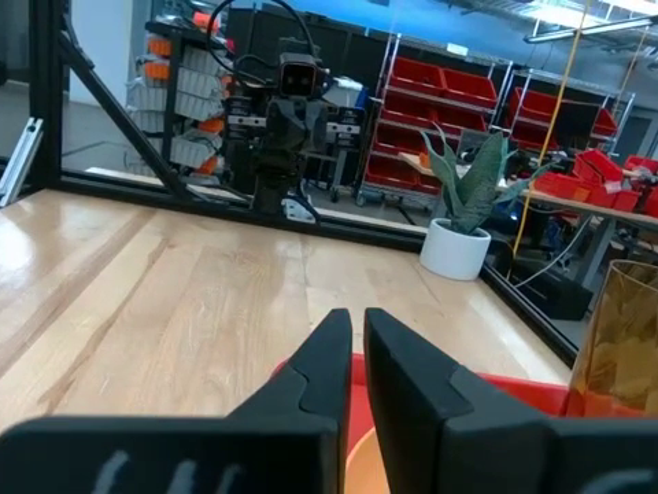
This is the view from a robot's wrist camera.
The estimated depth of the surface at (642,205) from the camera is 2.74m.
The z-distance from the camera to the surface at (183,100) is 2.49m.
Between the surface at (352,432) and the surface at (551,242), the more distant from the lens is the surface at (551,242).
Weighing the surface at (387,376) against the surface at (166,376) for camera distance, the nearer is the surface at (387,376).
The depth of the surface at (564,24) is 4.62m.
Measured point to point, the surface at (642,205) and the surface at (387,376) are 3.27m apart.
